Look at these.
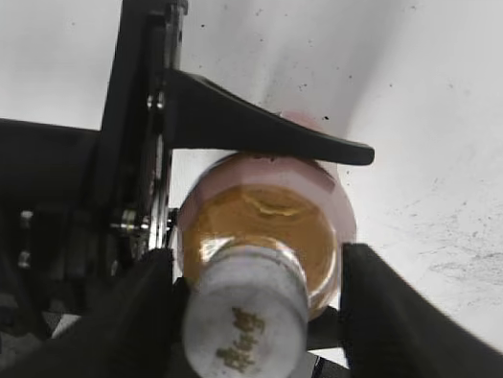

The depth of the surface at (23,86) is 324 millimetres.
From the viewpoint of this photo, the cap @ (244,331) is 94 millimetres away.
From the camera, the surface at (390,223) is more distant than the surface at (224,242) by 188 millimetres.
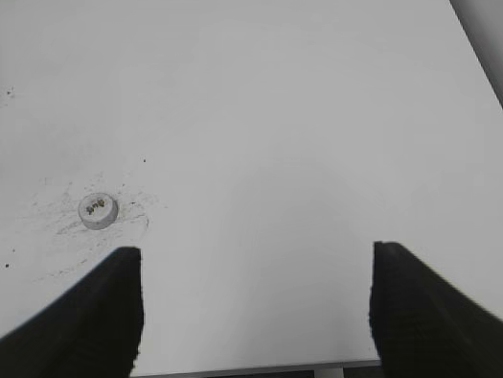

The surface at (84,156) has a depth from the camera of 426 millimetres.
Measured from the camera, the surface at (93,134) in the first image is 133 millimetres away.
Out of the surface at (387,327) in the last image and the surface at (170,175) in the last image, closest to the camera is the surface at (387,327) in the last image.
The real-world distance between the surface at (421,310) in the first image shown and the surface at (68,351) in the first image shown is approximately 61 millimetres.
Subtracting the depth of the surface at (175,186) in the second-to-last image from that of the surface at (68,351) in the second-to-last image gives -251 millimetres.
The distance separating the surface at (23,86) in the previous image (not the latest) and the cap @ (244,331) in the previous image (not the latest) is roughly 293 millimetres.
